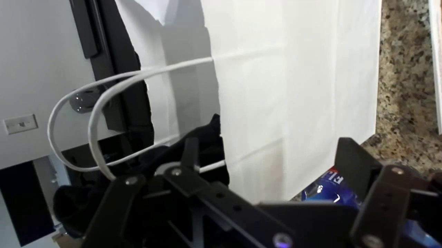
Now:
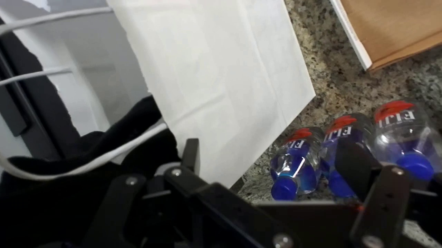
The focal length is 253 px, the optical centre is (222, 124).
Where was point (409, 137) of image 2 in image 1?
out of view
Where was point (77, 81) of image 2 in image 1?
[162, 82]
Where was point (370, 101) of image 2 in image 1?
[431, 161]
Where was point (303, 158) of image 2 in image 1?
[338, 196]
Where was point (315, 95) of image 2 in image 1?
[375, 133]
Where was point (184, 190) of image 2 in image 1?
on the gripper
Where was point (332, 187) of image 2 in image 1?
hidden
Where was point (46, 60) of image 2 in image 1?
[144, 60]
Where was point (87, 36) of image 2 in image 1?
[181, 37]
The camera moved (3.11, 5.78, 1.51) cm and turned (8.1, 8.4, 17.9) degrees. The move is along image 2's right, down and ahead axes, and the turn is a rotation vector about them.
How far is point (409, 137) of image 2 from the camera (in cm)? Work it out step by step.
Same point in image 1: out of view, so can't triangulate
Depth by eye ≈ 27.9 cm
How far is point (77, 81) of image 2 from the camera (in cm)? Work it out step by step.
Same point in image 1: (162, 82)
Lens distortion: small
Without the rotation = (162, 82) rotated by (-8.1, -8.4, -17.9) degrees = (117, 144)
Parallax in y = 144 − 81 = 63 px
Pixels from centre = 144 − 124 = 20 px
Depth = (focal length × move down − pixels from centre × move ahead) ÷ parallax = (253 × 5.78 − 20 × 1.51) ÷ 63 = (1462.34 − 30.2) ÷ 63 = 1432.14 ÷ 63 = 22.7 cm
